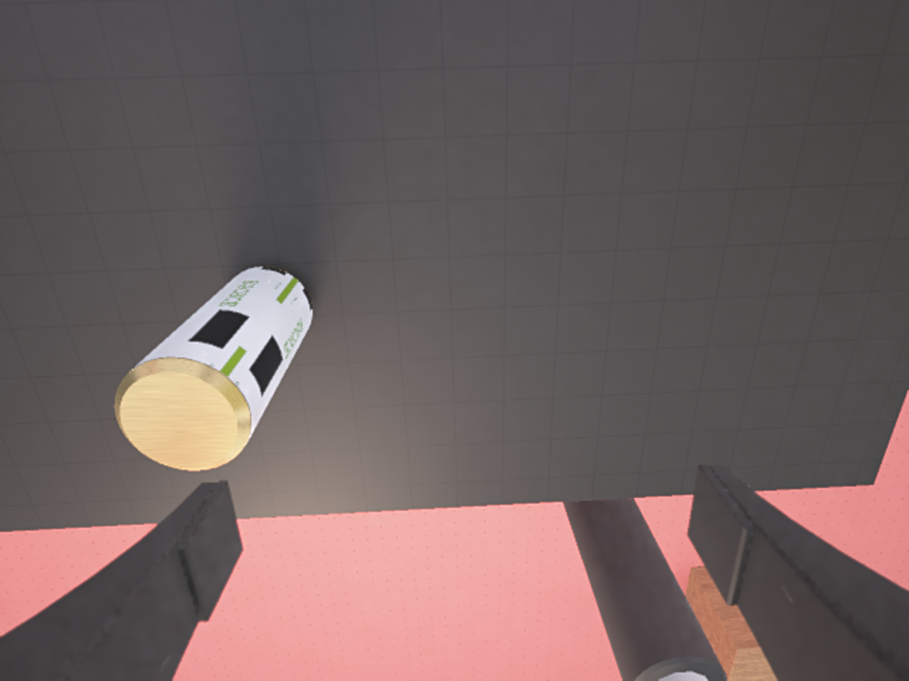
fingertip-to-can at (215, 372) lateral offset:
9 cm to the left
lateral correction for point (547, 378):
6 cm to the right
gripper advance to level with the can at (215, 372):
11 cm
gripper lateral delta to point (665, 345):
14 cm to the right
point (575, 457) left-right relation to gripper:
Right
